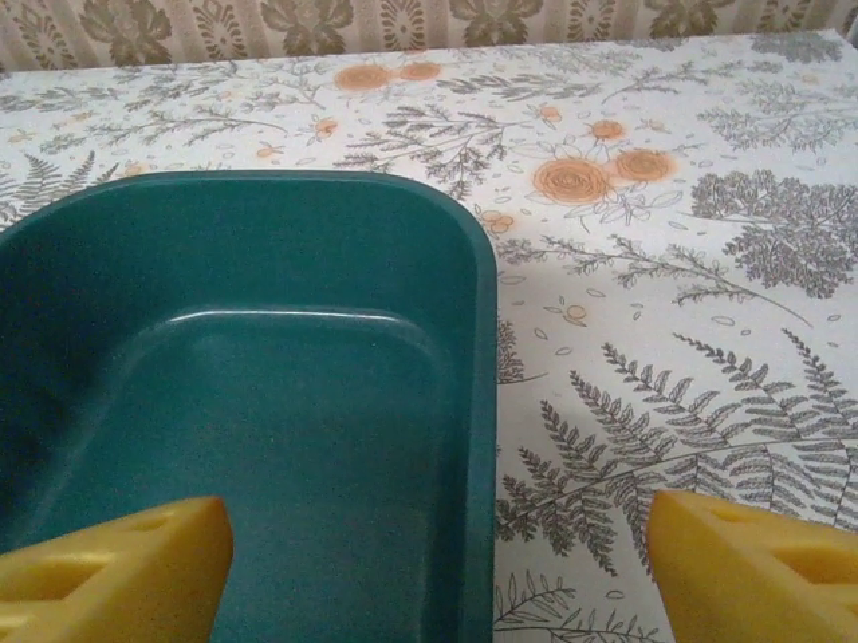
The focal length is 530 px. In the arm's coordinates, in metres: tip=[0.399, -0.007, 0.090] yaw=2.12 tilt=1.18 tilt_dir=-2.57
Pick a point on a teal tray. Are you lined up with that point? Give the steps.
Teal tray: pixel (404, 193)
Where the gripper would land if lowered vertically: (452, 614)
Offset right in the picture ≈ -0.009 m
Offset up in the picture ≈ 0.113 m
Picture right, in the arm's axes = (cos(yaw), sin(yaw)) = (cos(2.12), sin(2.12)) = (-0.522, 0.853)
Picture up, in the arm's axes = (-sin(yaw), cos(yaw)) = (-0.853, -0.522)
Move = offset right * picture right + offset up * picture up = -0.009 * (-0.522, 0.853) + 0.113 * (-0.853, -0.522) = (-0.092, -0.067) m
New position = tip + move = (0.399, -0.007) + (-0.092, -0.067) = (0.307, -0.074) m
Distance to move = sqrt((-0.092)^2 + (-0.067)^2) = 0.114 m
Lined up (within 0.02 m)? 0.114 >= 0.02, so no
